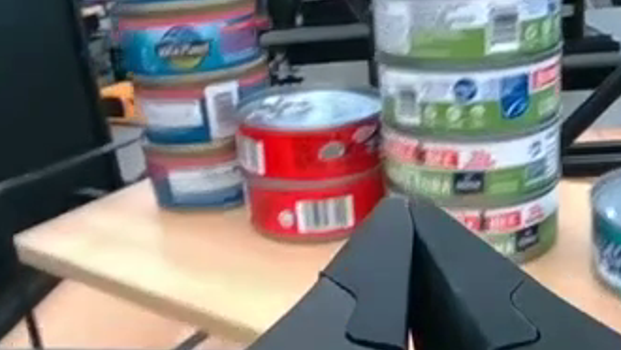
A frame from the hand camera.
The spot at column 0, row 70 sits 164.6 cm from the camera.
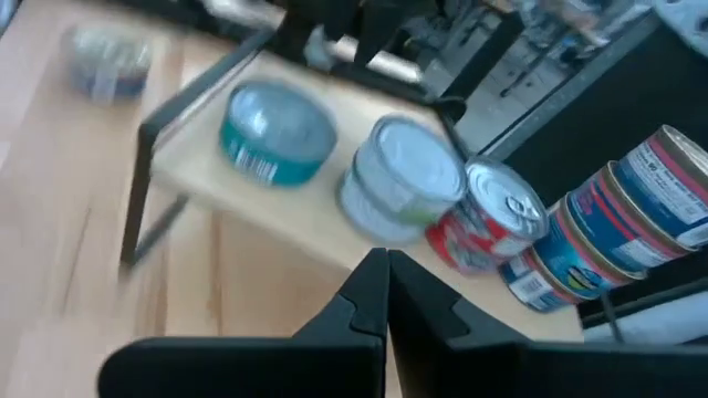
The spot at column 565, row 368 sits 3.5 cm from the camera.
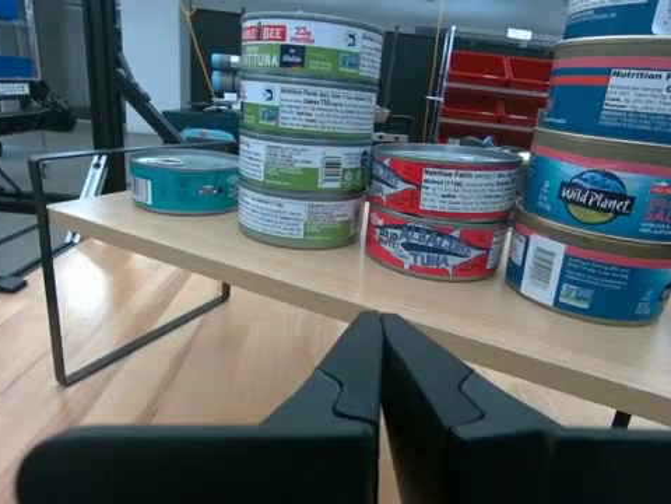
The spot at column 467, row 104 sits 404.5 cm from the camera.
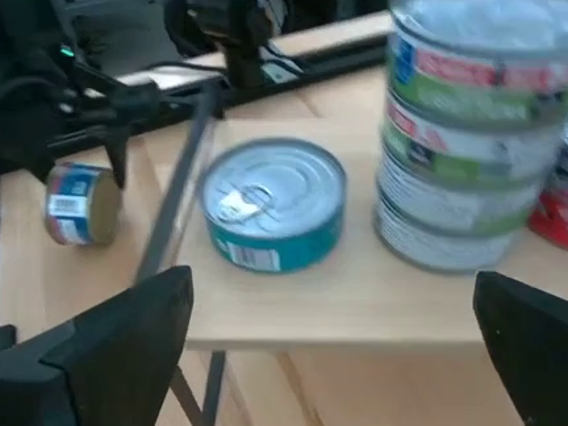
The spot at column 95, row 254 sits 44.8 cm from the camera.
